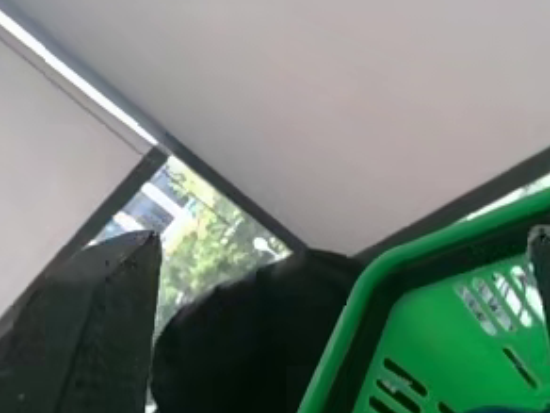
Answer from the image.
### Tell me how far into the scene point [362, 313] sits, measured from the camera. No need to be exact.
428 millimeters

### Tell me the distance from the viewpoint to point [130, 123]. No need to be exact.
1216 millimeters

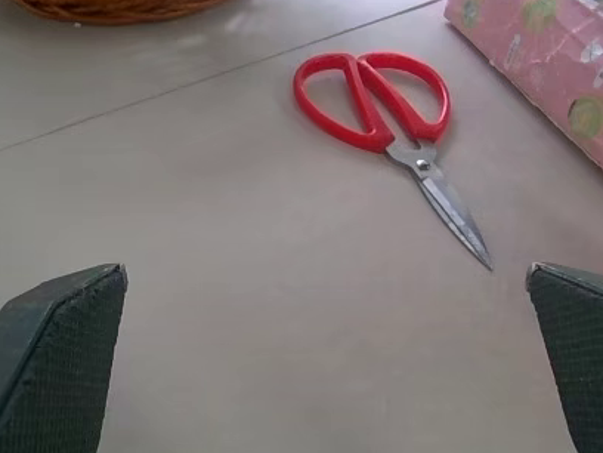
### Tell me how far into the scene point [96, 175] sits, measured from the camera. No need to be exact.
253 millimeters

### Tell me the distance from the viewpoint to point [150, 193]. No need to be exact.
248 millimeters

